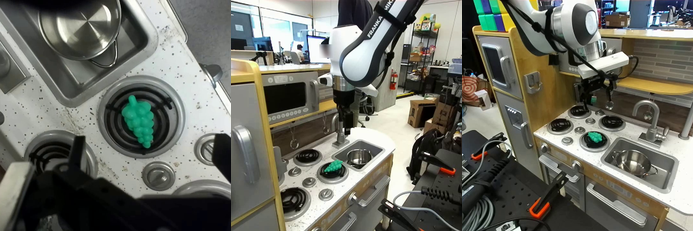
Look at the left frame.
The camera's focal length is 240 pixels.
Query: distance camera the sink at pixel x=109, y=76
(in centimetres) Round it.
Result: 37 cm
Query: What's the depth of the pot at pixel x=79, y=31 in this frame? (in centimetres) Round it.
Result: 38 cm
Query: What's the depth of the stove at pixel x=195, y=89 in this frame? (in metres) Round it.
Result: 0.36 m
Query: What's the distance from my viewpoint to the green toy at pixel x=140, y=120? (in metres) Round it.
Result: 0.33 m
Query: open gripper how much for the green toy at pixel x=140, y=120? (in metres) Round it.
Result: 0.04 m
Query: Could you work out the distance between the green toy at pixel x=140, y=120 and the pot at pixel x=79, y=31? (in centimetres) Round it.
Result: 18 cm
